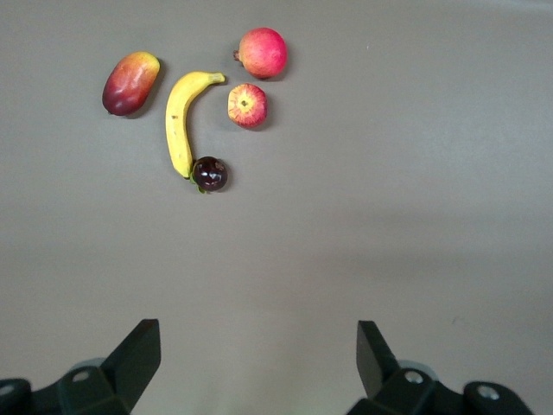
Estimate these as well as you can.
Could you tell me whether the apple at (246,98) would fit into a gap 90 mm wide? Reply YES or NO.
YES

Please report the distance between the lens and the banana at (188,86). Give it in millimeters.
563

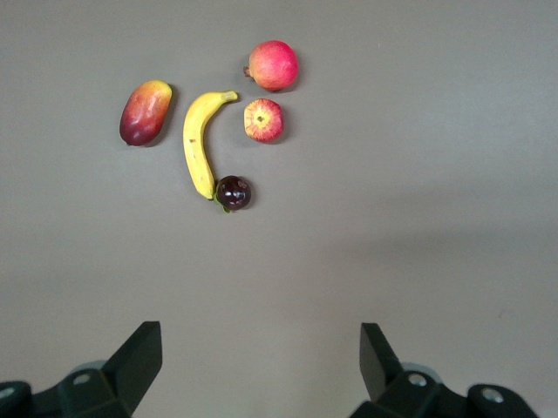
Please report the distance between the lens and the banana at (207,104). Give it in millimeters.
567

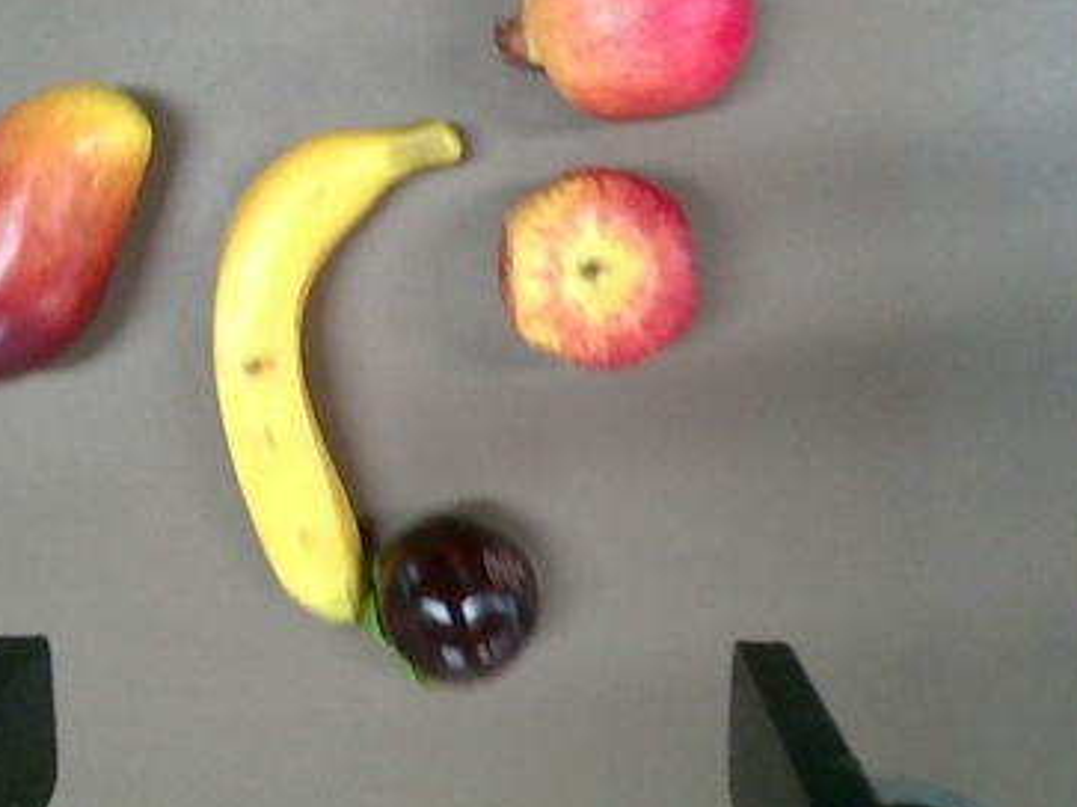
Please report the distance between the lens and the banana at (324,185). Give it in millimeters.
411

